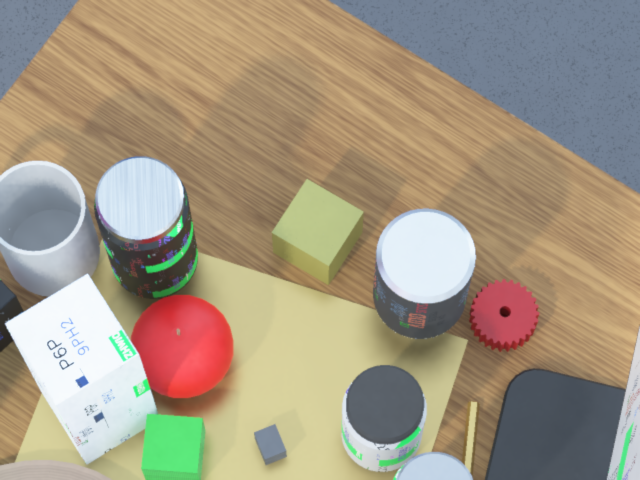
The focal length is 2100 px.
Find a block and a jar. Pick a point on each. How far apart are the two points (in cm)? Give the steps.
Block: at (173, 447), depth ≈ 158.8 cm
Jar: at (146, 227), depth ≈ 152.5 cm
Gap in the image plane ≈ 16.6 cm
Depth gap = 158.8 - 152.5 = 6.3 cm
Straight-line distance = √(gap in the image plane² + depth gap²) = √(16.6² + 6.3²) = 17.8 cm
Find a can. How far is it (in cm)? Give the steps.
Pixel: (423, 273)
Edges: (375, 269), (471, 277)
Apparent size = √((471 - 375)² + (277 - 269)²) = 96 px
True size ≈ 7.1 cm
Distance = focal length · true size / apparent size = 2100 · 7.1 / 96 = 155.3 cm
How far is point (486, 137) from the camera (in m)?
1.712
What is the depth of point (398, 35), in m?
2.545
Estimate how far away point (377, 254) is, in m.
1.567
